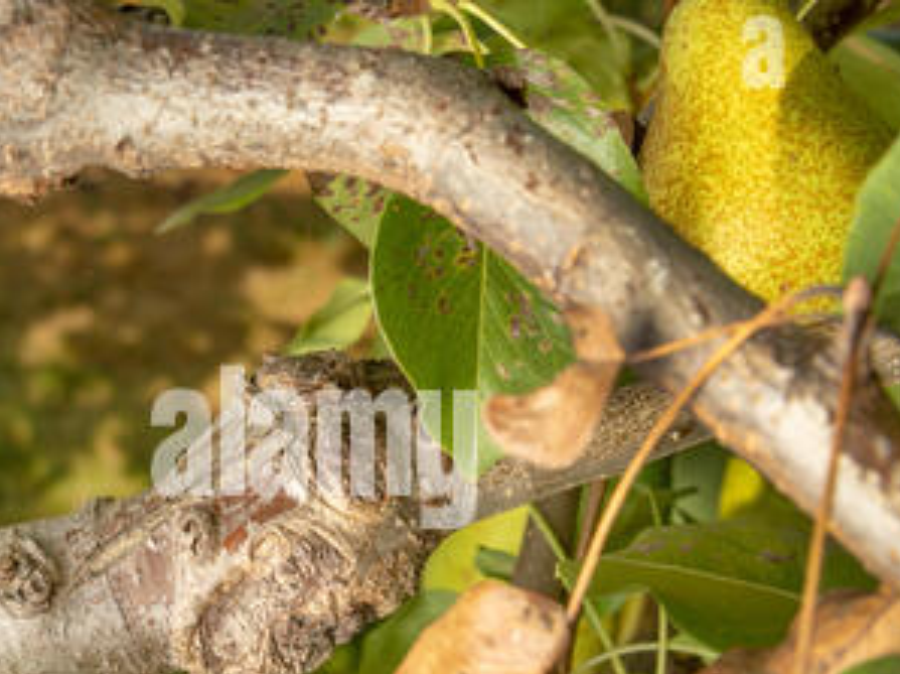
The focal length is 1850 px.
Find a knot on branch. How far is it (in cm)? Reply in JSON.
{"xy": [22, 575], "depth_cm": 51.2}
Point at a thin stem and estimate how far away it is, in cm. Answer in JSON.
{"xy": [829, 491], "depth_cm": 36.2}
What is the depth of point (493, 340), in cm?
48.9
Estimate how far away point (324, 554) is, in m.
0.490
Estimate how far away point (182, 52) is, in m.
0.428
